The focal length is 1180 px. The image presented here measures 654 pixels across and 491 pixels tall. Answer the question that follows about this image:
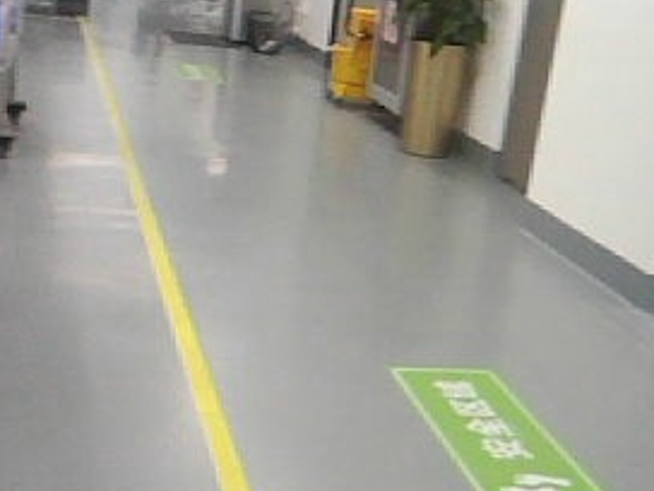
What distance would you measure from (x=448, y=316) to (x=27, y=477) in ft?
5.024

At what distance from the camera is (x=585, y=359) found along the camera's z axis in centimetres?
313.4

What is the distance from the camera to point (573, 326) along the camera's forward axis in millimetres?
3408

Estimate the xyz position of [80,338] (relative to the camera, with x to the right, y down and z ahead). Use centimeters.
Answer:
(-58.2, 22.0, 279.3)

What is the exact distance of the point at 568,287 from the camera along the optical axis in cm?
377.3

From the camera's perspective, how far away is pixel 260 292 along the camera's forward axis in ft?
10.835

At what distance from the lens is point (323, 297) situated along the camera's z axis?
3.356m

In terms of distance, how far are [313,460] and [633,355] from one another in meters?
1.242

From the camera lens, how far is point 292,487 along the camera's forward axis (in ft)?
7.168

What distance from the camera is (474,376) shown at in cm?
289.9

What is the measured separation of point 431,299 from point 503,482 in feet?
3.861

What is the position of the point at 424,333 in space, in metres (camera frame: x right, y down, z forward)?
(0.263, 0.236, 3.159)

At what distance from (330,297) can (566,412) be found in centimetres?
85.8

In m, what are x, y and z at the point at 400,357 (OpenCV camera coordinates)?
(0.185, 0.280, 2.947)

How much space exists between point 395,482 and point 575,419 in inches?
24.39

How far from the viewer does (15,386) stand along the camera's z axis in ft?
8.121

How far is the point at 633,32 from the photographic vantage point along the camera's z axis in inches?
151.89

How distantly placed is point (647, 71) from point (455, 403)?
61.38 inches
